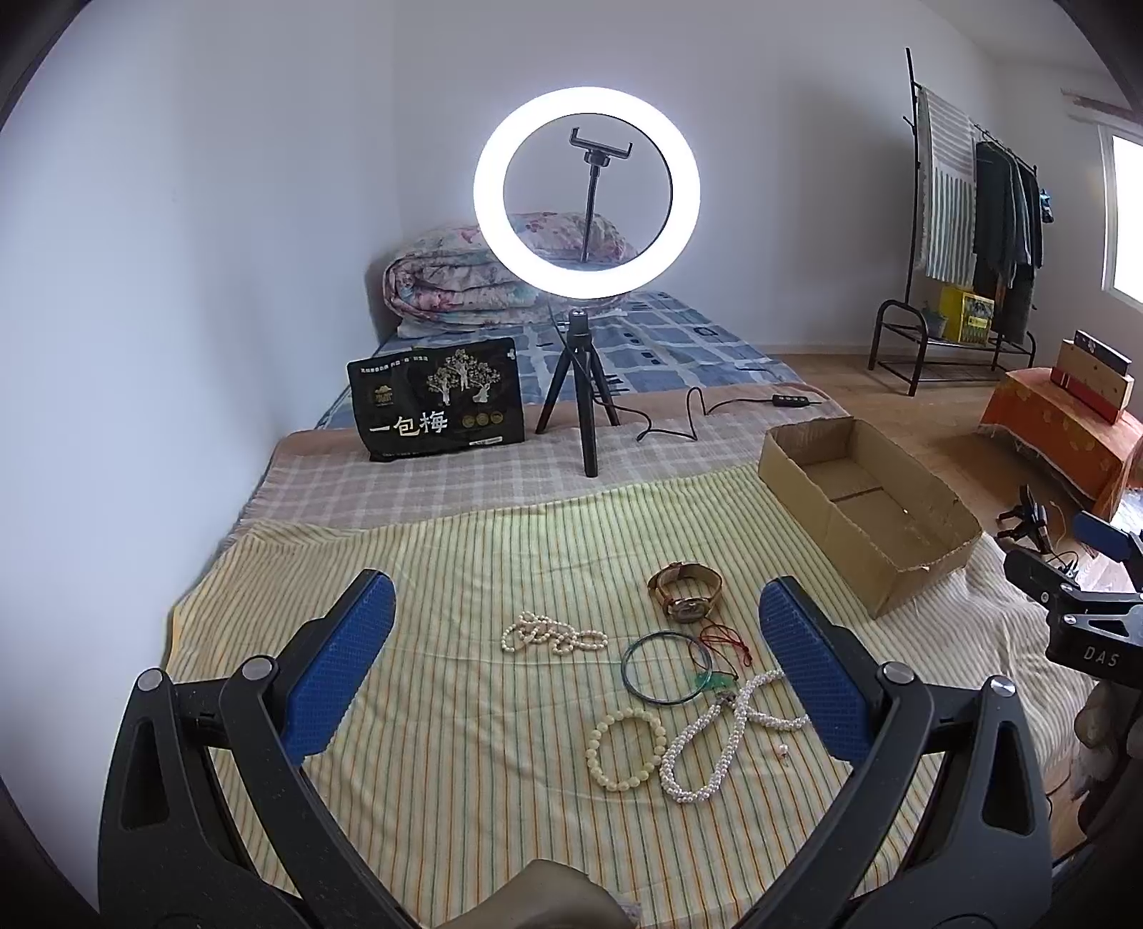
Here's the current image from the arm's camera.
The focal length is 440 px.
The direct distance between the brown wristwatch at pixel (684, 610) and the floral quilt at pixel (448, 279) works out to 1090 millimetres.
